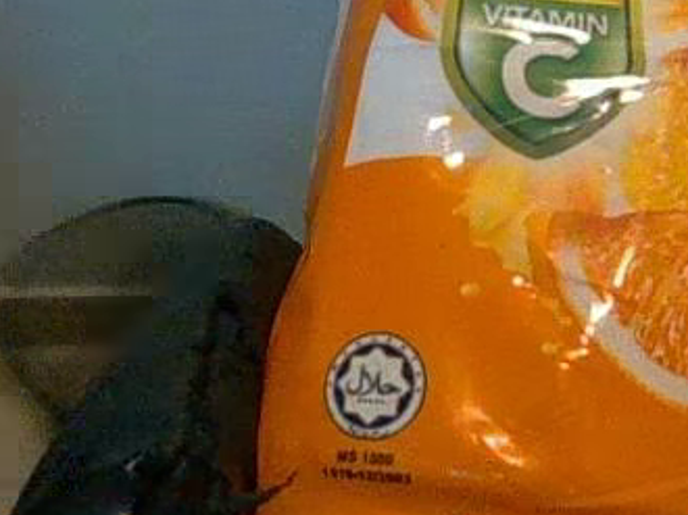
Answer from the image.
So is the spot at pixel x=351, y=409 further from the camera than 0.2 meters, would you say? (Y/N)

N

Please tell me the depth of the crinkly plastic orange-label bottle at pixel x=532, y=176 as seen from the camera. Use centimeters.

About 7.4 centimeters.

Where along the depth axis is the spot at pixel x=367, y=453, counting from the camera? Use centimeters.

6.8 centimeters or so.

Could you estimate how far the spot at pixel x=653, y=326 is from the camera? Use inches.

2.8 inches from the camera.

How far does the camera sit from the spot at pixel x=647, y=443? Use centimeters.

Maybe 6.7 centimeters.

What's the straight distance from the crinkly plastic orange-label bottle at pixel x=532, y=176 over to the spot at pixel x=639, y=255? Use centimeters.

Looks like 1.2 centimeters.

